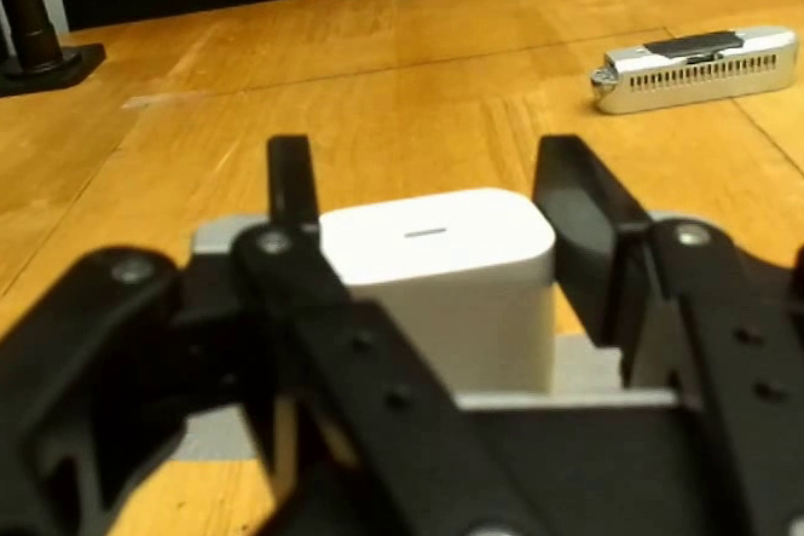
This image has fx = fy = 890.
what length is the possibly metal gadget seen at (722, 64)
91 millimeters
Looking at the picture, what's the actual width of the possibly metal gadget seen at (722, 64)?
30 millimeters
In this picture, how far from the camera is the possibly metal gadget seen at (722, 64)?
403 millimeters
